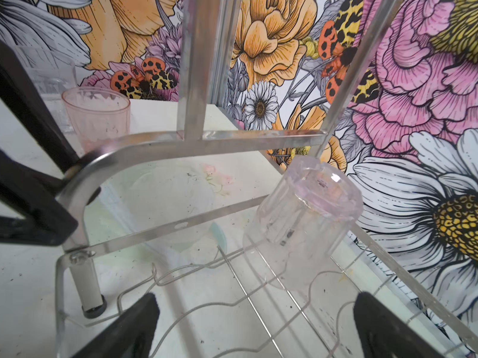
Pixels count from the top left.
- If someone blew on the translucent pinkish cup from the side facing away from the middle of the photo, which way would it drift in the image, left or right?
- right
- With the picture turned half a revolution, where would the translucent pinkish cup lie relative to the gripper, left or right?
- right
